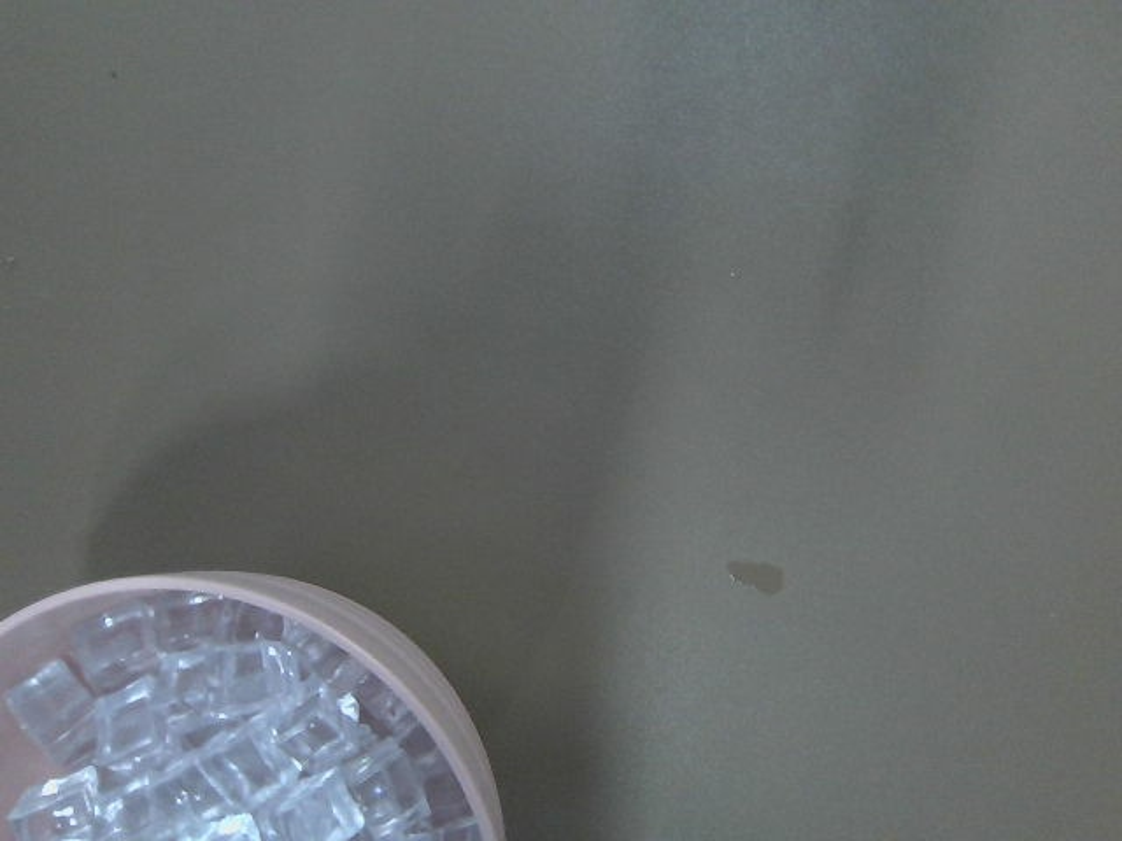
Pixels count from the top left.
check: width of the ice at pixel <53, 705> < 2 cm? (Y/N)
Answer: N
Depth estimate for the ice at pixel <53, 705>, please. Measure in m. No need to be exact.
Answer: ~0.28 m
